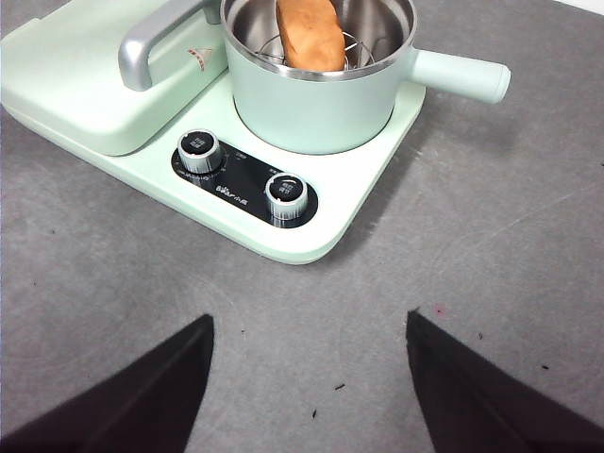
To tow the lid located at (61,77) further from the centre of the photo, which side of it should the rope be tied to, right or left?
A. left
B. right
A. left
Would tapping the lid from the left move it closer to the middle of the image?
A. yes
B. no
A. yes
